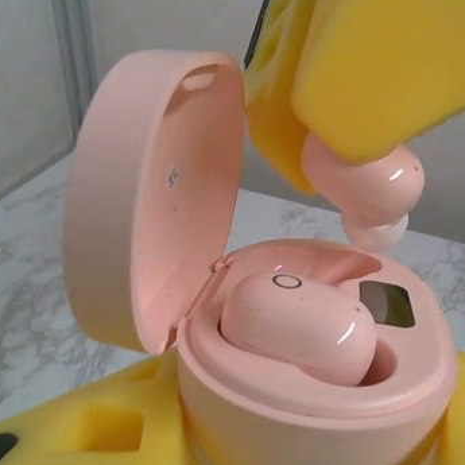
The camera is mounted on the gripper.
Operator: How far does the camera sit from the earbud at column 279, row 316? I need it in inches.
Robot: 2.6 in.
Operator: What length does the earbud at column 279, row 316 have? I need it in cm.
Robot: 2.0 cm.
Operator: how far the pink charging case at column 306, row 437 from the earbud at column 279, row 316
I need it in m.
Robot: 0.015 m.
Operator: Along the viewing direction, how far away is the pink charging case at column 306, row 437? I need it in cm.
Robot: 5.8 cm.
